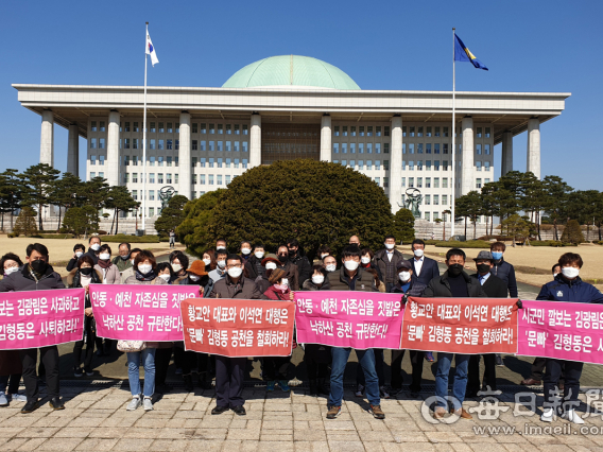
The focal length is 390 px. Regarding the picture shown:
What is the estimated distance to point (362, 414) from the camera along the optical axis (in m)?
5.48

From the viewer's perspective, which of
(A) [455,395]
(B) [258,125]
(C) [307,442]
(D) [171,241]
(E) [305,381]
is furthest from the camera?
(B) [258,125]

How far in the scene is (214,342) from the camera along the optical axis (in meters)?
5.78

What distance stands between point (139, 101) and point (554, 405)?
80639 mm

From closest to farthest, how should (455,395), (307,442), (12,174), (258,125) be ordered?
1. (307,442)
2. (455,395)
3. (12,174)
4. (258,125)

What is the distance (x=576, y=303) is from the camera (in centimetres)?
576

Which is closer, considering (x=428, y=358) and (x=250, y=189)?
(x=428, y=358)

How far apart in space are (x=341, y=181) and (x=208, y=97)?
2680 inches

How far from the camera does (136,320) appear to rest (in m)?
6.08

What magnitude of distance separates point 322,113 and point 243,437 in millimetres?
76399

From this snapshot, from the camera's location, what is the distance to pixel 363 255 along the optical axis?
7.25 meters

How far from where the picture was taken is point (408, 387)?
6.47m

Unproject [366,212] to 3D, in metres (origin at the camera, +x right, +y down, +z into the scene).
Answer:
(2.25, -0.46, 13.57)

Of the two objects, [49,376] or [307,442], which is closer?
[307,442]

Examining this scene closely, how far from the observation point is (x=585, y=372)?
7.56 meters

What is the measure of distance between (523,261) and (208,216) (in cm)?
2415

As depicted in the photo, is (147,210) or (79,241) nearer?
(79,241)

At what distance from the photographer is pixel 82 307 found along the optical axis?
6346mm

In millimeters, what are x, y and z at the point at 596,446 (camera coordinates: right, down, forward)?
(3484, 2606, 4689)

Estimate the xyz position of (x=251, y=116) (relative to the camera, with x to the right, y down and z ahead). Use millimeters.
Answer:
(-10290, -22380, 79740)

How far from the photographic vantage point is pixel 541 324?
592 cm

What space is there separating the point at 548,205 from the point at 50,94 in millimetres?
86089

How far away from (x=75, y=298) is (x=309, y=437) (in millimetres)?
4235
